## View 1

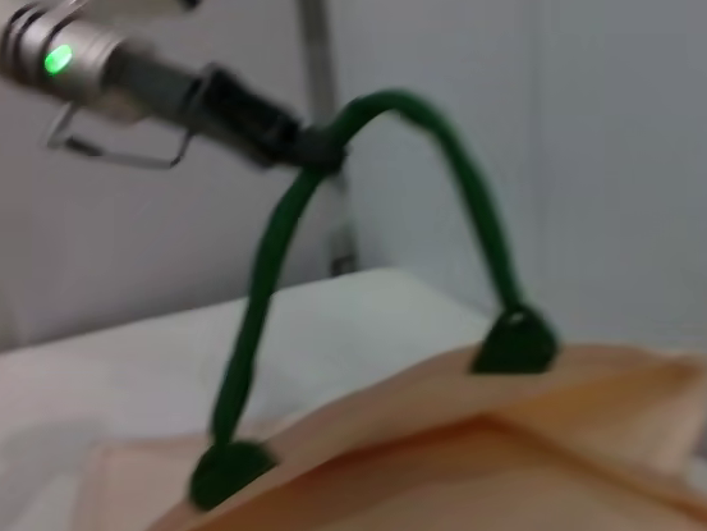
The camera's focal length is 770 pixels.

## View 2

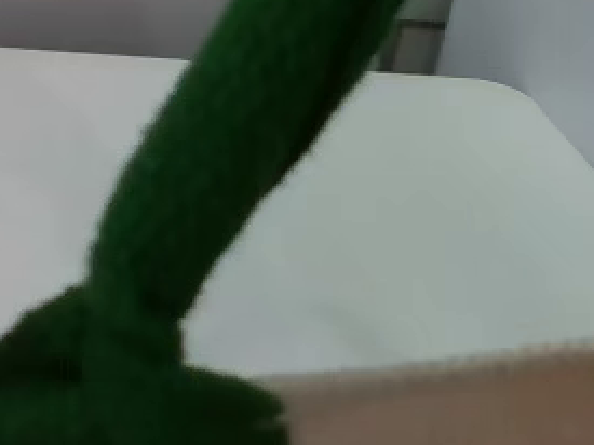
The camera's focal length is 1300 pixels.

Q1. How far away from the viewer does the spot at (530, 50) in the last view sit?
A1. 76 cm

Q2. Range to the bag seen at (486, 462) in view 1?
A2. 51 cm

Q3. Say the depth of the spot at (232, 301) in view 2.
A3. 51 cm

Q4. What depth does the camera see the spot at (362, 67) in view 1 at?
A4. 97 cm

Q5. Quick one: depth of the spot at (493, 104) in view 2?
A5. 72 cm

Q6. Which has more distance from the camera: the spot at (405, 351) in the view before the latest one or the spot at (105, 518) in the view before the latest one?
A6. The spot at (405, 351) in the view before the latest one

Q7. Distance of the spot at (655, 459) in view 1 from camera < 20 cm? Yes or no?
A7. No

